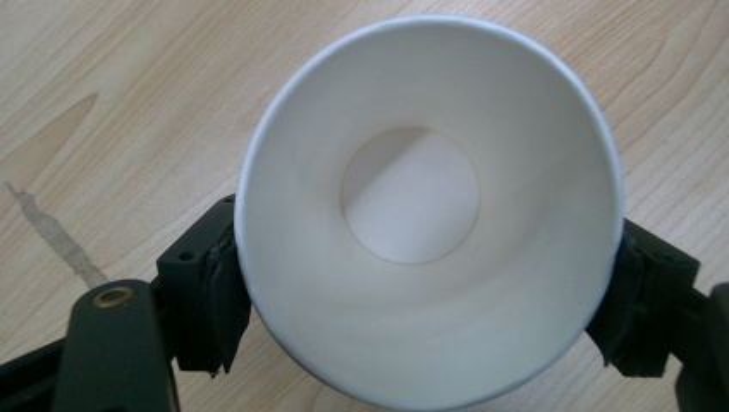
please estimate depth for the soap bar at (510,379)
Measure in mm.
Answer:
Not in frame.
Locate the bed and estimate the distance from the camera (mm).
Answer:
No bed in this image.
